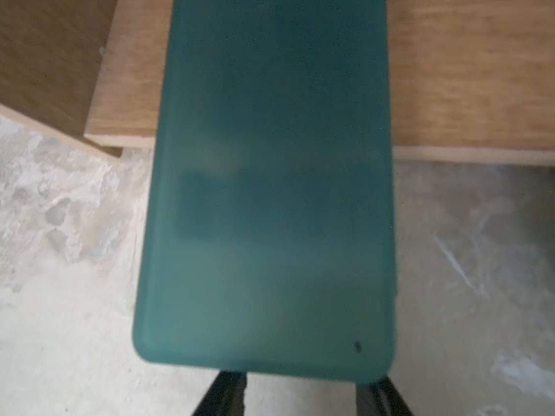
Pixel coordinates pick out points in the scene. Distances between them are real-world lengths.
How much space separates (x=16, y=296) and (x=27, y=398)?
1.76 inches

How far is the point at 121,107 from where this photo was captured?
14.6 cm

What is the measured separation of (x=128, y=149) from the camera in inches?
6.72

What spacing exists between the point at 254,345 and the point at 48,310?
13.3cm

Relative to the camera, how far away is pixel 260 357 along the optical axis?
80 millimetres

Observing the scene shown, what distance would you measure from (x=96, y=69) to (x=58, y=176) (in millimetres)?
62

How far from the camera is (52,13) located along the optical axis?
0.129m

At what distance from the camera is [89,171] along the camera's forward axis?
0.575 ft

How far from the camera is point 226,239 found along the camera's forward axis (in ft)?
0.297

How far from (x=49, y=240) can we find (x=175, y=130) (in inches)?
4.51

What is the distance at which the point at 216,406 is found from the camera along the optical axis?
0.255 ft

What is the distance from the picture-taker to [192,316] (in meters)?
0.085

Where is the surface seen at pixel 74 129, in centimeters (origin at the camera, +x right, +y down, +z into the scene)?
(-8.5, -3.1, 14.4)

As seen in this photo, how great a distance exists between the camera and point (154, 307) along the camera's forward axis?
88 mm

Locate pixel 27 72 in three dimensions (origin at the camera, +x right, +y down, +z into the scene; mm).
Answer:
(-90, -46, 124)

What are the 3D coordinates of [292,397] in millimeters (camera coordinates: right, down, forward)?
(6, 65, 123)

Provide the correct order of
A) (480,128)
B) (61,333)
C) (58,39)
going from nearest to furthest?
(480,128)
(58,39)
(61,333)

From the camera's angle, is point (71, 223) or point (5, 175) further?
point (5, 175)

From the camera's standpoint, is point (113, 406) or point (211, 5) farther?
point (113, 406)

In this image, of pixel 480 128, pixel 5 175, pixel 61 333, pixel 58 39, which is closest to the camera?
pixel 480 128

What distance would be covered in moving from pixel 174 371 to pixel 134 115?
0.101 m

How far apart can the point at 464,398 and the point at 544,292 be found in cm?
4.3
